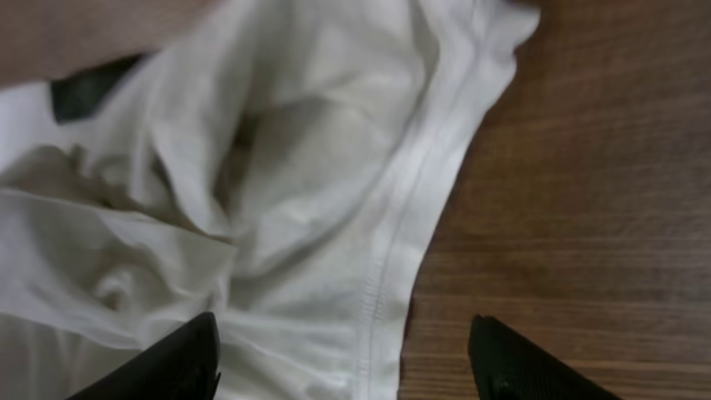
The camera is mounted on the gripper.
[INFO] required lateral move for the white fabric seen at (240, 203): left
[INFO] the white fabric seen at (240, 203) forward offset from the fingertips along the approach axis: 0.055 metres
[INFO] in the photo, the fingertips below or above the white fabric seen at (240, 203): below
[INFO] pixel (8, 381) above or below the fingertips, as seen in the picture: below
